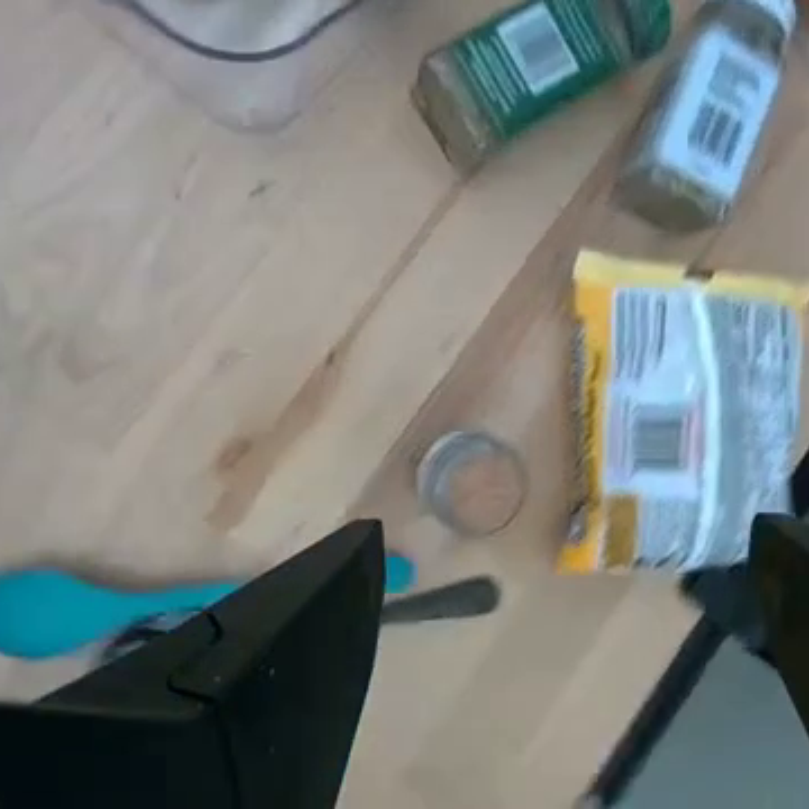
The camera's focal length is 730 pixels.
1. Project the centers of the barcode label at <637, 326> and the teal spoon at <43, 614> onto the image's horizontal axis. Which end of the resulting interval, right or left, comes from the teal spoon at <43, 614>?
left
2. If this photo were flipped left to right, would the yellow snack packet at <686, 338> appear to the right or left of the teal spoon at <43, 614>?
left
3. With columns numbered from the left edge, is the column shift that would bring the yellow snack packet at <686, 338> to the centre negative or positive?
negative
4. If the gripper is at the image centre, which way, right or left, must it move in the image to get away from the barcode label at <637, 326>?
left
